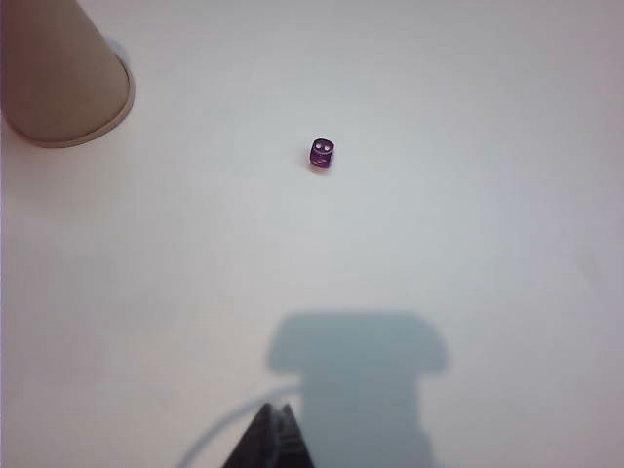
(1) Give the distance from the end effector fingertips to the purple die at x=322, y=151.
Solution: Roughly 0.175 m.
